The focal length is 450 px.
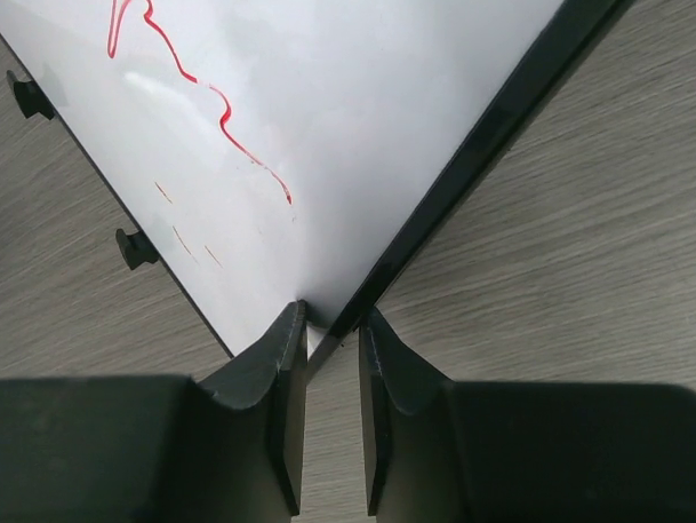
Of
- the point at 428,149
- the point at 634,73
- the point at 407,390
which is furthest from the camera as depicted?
the point at 634,73

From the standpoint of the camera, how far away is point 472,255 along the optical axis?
0.221m

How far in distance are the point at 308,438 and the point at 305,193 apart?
0.571ft

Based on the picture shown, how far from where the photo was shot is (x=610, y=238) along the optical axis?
19.8 centimetres

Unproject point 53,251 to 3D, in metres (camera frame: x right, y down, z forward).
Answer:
(-0.228, -0.008, 0.340)

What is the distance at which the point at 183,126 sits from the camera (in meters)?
0.170

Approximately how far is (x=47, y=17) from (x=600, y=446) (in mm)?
271

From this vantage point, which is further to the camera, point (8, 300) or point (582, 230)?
point (8, 300)

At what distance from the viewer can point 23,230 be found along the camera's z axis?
1.157 ft

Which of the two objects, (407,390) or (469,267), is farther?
(469,267)

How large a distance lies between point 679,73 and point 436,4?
0.161 metres

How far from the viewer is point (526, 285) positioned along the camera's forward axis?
21.2 centimetres

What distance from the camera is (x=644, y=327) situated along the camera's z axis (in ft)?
0.639

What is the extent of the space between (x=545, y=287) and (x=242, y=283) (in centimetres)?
13.9

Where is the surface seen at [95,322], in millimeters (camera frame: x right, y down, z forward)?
(-185, 44, 324)

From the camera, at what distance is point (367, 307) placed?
0.462 feet

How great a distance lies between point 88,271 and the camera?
325 mm

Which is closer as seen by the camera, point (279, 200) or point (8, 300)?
point (279, 200)

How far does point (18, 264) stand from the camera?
14.01 inches

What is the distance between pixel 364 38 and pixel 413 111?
0.020 meters

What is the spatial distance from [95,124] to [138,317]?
13.6cm

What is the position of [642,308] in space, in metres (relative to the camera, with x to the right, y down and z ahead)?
(0.129, 0.020, 0.195)

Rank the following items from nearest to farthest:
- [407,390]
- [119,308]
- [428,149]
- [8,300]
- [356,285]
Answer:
[407,390]
[428,149]
[356,285]
[119,308]
[8,300]
